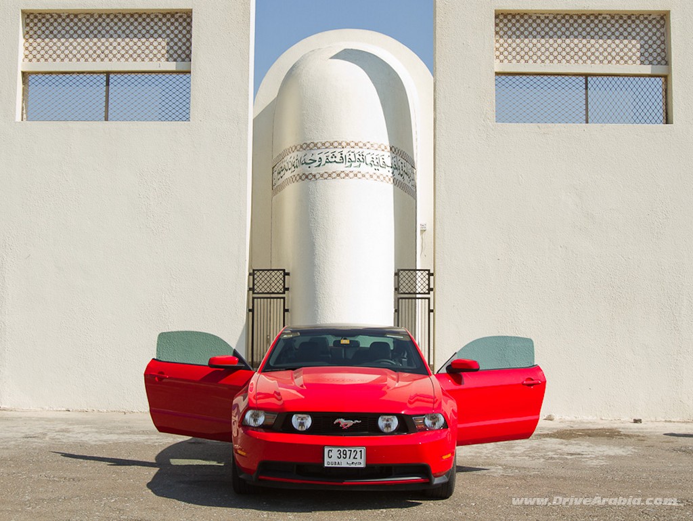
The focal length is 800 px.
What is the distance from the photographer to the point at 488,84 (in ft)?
36.2

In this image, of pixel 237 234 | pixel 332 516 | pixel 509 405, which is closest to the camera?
pixel 332 516

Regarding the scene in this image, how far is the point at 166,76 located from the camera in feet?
37.9

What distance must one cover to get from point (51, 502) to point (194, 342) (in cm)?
393

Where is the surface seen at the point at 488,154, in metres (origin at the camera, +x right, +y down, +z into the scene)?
(1.95, -1.46, 10.95)

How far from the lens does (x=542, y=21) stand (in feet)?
37.5

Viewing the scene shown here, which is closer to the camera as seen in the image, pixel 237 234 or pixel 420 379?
pixel 420 379

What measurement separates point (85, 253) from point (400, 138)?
194 inches

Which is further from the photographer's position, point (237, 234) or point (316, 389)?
point (237, 234)

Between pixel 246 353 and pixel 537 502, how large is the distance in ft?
19.4

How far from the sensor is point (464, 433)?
6.34 metres

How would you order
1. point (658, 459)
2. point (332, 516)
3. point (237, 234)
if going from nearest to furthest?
point (332, 516), point (658, 459), point (237, 234)

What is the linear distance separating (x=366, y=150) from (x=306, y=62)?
1.94 m

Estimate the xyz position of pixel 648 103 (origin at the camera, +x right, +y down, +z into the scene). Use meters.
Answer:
(4.30, -2.23, 11.37)

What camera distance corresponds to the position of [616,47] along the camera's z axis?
1138 centimetres

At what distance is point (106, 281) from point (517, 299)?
557cm

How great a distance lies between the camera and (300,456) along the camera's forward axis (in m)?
5.11

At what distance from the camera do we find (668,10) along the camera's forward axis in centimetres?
1123

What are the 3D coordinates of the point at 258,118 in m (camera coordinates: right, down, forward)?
(-1.60, -2.58, 14.49)

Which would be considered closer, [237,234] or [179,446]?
[179,446]

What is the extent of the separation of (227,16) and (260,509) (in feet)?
26.0

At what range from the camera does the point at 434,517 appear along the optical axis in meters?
5.12

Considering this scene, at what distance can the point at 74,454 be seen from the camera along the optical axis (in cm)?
755
